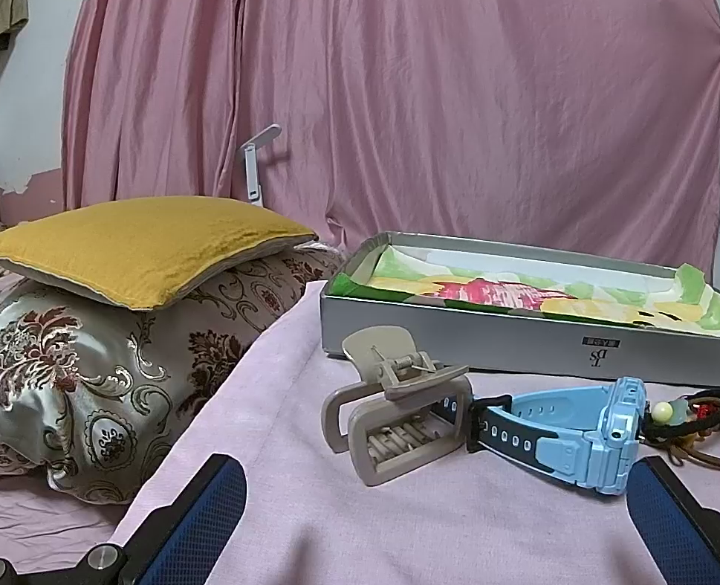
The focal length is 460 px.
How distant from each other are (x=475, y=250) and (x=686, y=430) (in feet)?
1.101

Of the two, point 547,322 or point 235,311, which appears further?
point 235,311

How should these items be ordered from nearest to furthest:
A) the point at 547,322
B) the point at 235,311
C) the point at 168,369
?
the point at 547,322, the point at 168,369, the point at 235,311

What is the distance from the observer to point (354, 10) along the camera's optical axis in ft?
4.110

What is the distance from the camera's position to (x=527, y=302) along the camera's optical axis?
37.8cm

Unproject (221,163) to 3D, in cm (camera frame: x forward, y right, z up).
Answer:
(146.2, -47.9, 43.7)

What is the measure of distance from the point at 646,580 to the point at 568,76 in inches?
54.65

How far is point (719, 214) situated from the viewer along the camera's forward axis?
1.158 metres

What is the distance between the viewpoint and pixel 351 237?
150.2cm

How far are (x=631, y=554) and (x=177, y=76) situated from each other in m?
1.735

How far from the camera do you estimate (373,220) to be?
58.09 inches

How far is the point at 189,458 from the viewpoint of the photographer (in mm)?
182

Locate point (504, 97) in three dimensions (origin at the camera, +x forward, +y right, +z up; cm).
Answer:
(123.4, 41.0, 59.2)

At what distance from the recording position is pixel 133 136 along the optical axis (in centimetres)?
154.8

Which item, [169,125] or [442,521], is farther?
[169,125]

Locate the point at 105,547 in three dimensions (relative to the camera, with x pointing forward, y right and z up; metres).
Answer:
(0.070, -0.053, -0.048)

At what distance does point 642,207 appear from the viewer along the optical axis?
1234 mm

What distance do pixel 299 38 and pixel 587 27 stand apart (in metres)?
0.905

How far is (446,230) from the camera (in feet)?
4.676

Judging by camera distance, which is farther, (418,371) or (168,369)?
(168,369)

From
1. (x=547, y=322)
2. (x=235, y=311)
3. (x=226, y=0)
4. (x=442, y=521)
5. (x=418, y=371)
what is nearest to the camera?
(x=442, y=521)

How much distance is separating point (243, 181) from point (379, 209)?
18.43 inches

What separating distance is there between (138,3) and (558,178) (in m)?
1.673
